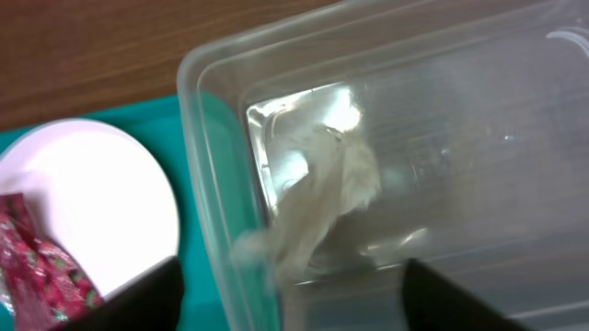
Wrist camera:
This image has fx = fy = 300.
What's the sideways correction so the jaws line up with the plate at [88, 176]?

Probably 18.6 centimeters left.

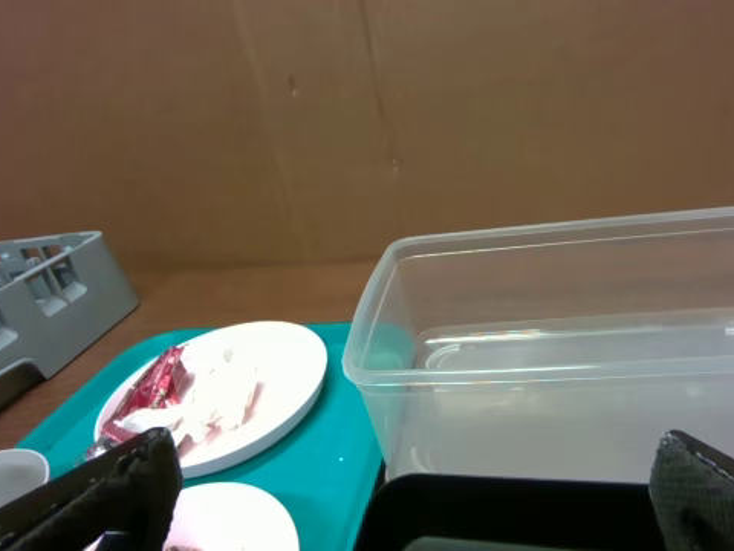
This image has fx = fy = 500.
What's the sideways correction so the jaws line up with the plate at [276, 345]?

Probably 13.4 centimeters left.

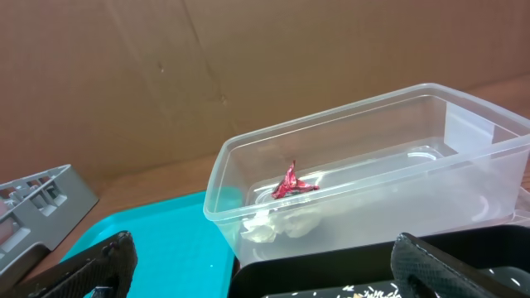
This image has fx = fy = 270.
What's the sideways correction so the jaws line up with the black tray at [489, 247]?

Probably 19.9 centimeters right.

